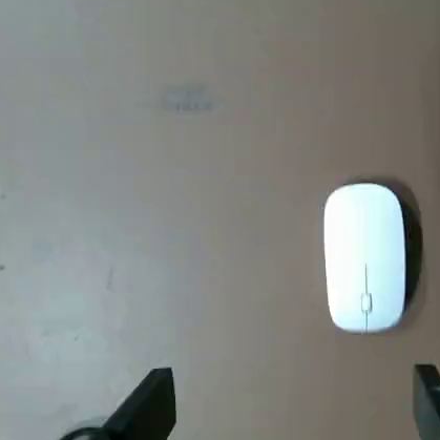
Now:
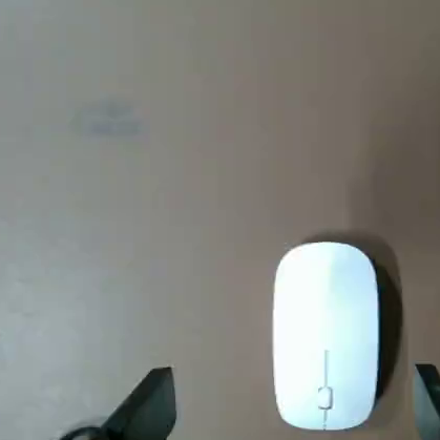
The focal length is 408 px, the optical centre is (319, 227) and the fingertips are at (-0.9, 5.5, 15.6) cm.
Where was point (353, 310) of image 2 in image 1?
[384, 234]
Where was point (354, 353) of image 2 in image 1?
[386, 266]
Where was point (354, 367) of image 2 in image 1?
[387, 277]
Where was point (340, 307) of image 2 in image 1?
[374, 232]
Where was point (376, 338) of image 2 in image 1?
[403, 254]
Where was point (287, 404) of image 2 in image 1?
[336, 310]
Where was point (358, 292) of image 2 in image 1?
[388, 220]
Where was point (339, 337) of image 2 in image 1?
[375, 254]
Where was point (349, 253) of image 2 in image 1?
[379, 192]
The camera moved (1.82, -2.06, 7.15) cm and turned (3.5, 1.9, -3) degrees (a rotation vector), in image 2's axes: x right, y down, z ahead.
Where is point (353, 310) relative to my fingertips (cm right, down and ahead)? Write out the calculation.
In image 1: (384, 234)
Lens distortion: small
Without the rotation = (384, 234) rotated by (-3.5, -1.9, 3) degrees = (369, 262)
Disparity in y = 262 - 310 = -48 px
Pixels from centre = 262 - 227 = 35 px
Depth = (focal length × move down - pixels from centre × move ahead) / disparity = (408 × (-2.06) - 35 × 7.15) / (-48) = (-840.48 - 250.25) / (-48) = -1090.73 / (-48) = 22.7 cm
Right of the camera = (x - centre x) × depth / focal length = (353 - 319) × 22.7 / 408 = 1.9 cm
Down from the camera = (y - centre y) × depth / focal length = (310 - 227) × 22.7 / 408 = 4.6 cm
From the fingertips = (right, down, depth) - fingertips = (1.9, 4.6, 22.7) - (-0.9, 5.5, 15.6) = (2.8, -0.9, 7.1) cm
Between the fingers? no
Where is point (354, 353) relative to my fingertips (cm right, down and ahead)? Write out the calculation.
In image 1: (386, 266)
Lens distortion: small
Without the rotation = (386, 266) rotated by (-3.5, -1.9, 3) degrees = (370, 294)
Disparity in y = 294 - 353 = -59 px
Pixels from centre = 294 - 227 = 67 px
Depth = (focal length × move down - pixels from centre × move ahead) / disparity = (408 × (-2.06) - 67 × 7.15) / (-59) = (-840.48 - 479.05) / (-59) = -1319.53 / (-59) = 22.4 cm
Right of the camera = (x - centre x) × depth / focal length = (354 - 319) × 22.4 / 408 = 1.9 cm
Down from the camera = (y - centre y) × depth / focal length = (353 - 227) × 22.4 / 408 = 6.9 cm
From the fingertips = (right, down, depth) - fingertips = (1.9, 6.9, 22.4) - (-0.9, 5.5, 15.6) = (2.8, 1.4, 6.8) cm
Between the fingers? no
